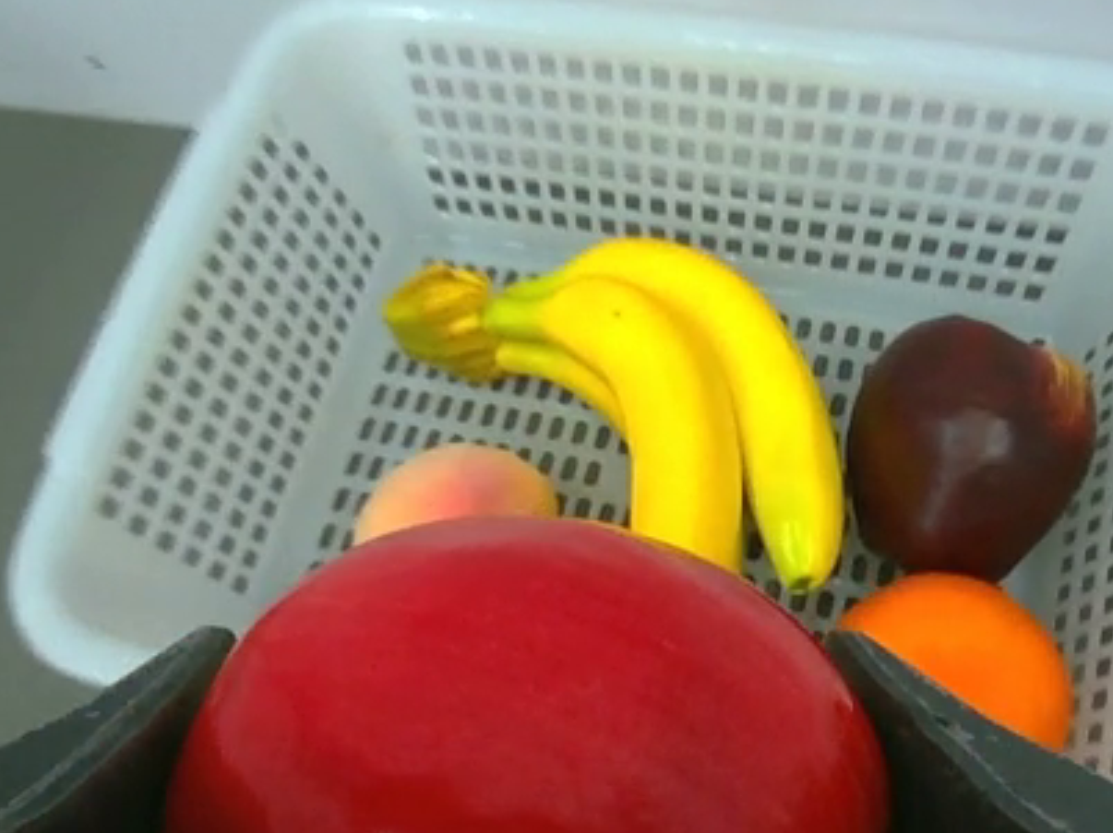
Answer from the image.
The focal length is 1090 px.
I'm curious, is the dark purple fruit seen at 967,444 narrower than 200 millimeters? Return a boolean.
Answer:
True
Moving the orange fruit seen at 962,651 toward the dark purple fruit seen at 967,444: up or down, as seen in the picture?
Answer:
up
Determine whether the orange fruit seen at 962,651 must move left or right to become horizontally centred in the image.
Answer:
left
